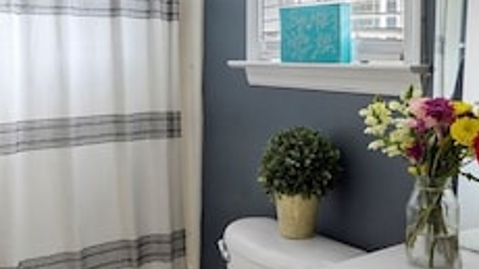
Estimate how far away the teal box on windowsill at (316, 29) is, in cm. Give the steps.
Edge pixels: (279, 32), (352, 32)
True span ≈ 18.0 cm
Apparent span = 352 - 279 = 73 px
Focal length ≈ 720 px
Depth = focal length × true span / apparent span = 720 × 18.0 / 73 = 177.5 cm
